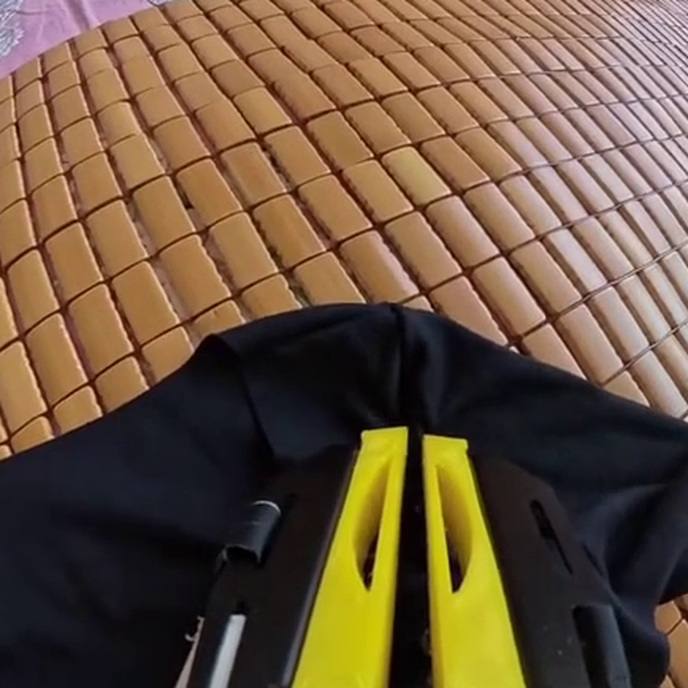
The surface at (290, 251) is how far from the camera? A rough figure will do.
27 cm.

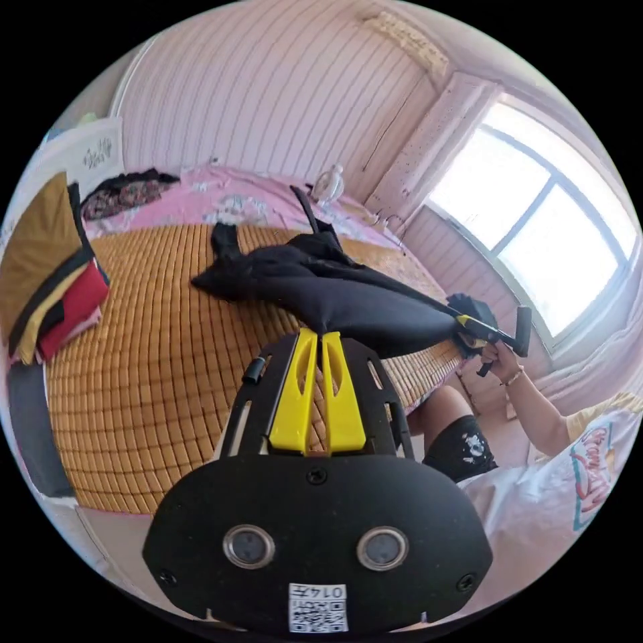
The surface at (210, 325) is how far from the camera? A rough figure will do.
44 cm.

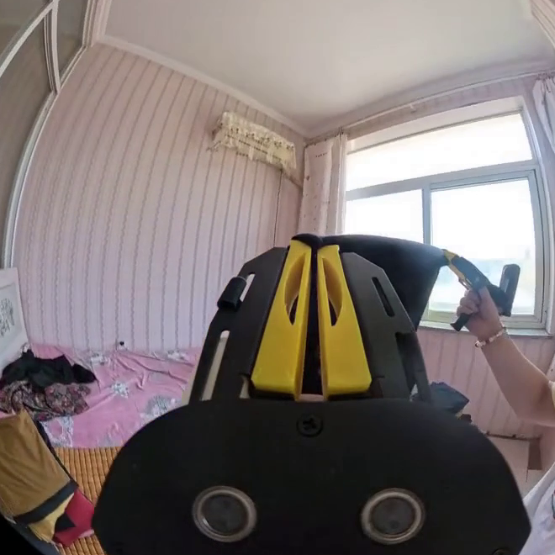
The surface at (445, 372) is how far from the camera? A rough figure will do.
214 cm.

